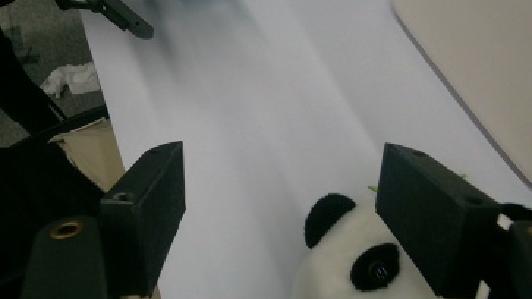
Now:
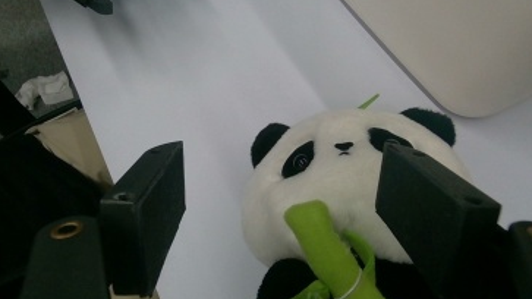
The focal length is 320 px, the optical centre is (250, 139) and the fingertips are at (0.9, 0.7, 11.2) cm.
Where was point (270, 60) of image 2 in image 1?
[323, 101]
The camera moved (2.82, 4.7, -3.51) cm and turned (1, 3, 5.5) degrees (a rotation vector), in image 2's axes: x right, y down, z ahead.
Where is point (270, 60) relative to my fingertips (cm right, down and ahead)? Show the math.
Match in image 1: (323, 101)
Lens distortion: small
Corrected for the turn = (323, 101) rotated by (-1, -3, -5.5) degrees = (302, 101)
Disparity in y = 101 - 60 = 41 px
Pixels from centre = 101 - 139 = -38 px
Depth = (focal length * move down - pixels from centre * move ahead) / disparity = (320 * 4.7 - (-38) * (-3.51)) / 41 = (1504 - 133.38) / 41 = 1370.62 / 41 = 33.4 cm
Right of the camera = (x - centre x) * depth / focal length = (270 - 250) * 33.4 / 320 = 2.1 cm
Down from the camera = (y - centre y) * depth / focal length = (60 - 139) * 33.4 / 320 = -8.2 cm
From the fingertips = (right, down, depth) - fingertips = (2.1, -8.2, 33.4) - (0.9, 0.7, 11.2) = (1.2, -8.9, 22.2) cm
Is that point where the fingertips would close? no
